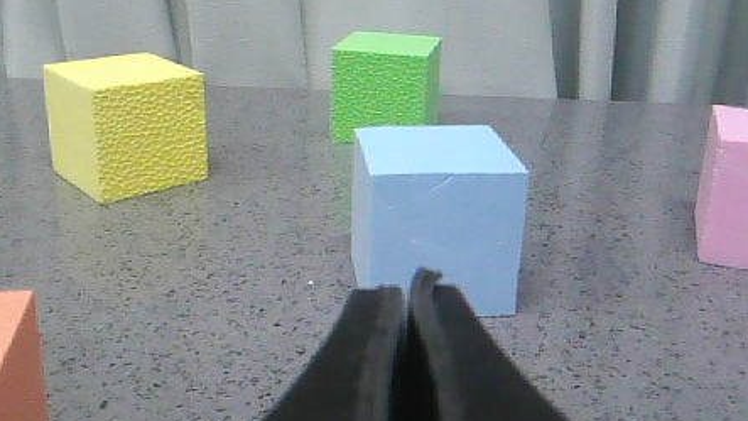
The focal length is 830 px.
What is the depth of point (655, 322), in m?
0.327
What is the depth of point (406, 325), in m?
0.117
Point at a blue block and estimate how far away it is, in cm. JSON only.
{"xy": [438, 190], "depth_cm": 30.5}
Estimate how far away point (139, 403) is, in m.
0.267
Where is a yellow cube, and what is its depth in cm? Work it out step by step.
Position in the image: (125, 114)
Opposite edges: (49, 136), (205, 117)
Span in the image = √((205 − 49)² + (136 − 117)²) = 157 px
Physical span ≈ 8.5 cm
Depth = focal length × physical span / span in the image = 830 × 8.5 / 157 = 44.9 cm
